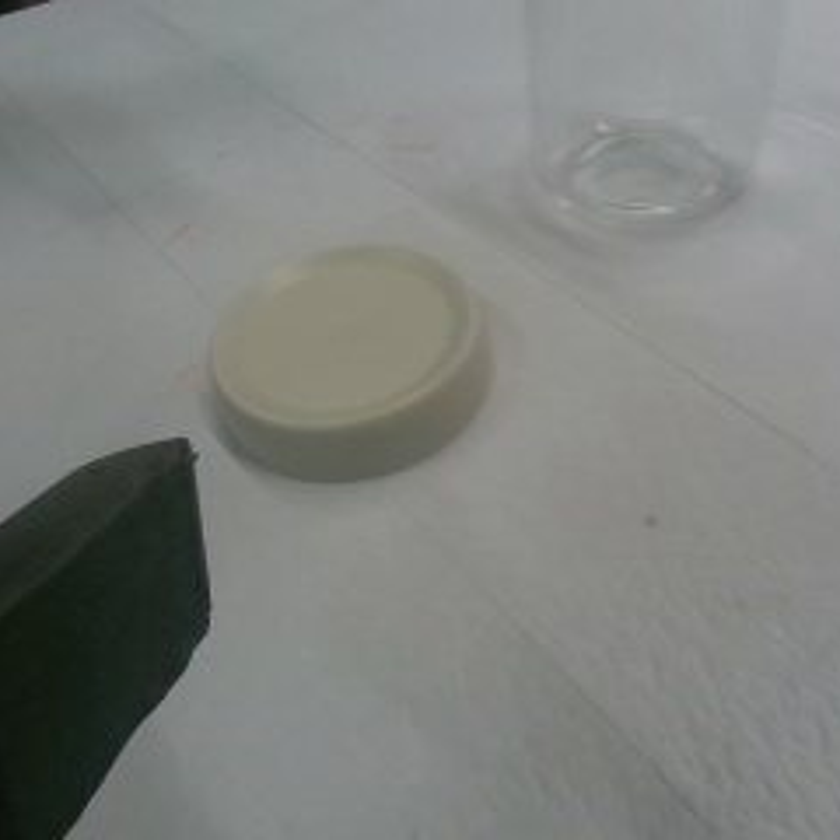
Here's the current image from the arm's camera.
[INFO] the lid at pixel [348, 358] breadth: 7.9 cm.
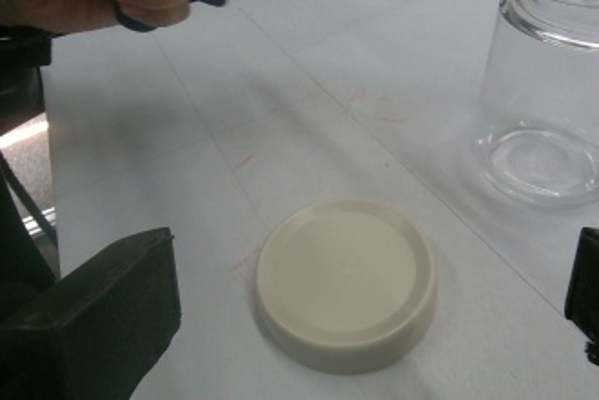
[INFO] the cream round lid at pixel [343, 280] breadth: 7.8 cm.
